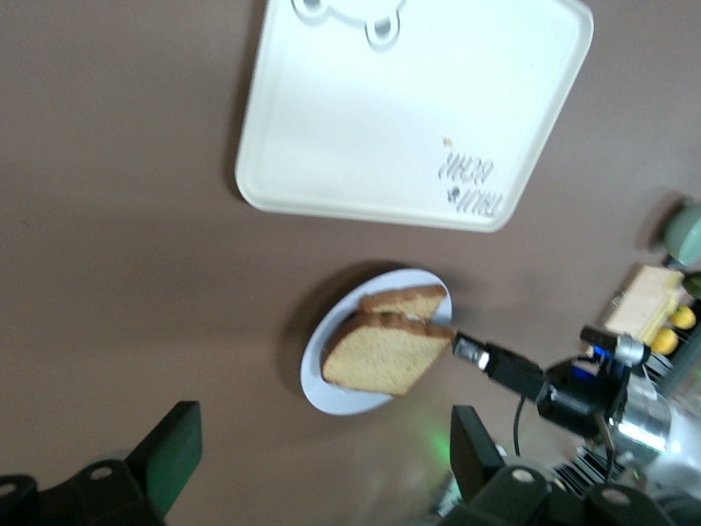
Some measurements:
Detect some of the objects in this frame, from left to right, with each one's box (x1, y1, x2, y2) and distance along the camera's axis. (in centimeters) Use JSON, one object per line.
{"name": "white tray", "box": [237, 0, 593, 231], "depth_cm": 43.4}
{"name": "white plate", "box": [300, 268, 452, 415], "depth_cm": 53.2}
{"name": "bread slice", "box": [322, 313, 455, 397], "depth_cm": 48.4}
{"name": "bread slice", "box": [358, 285, 447, 320], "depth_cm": 50.1}
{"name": "yellow fruit", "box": [651, 328, 678, 355], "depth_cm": 114.7}
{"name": "yellow fruit", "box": [669, 305, 697, 330], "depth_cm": 113.9}

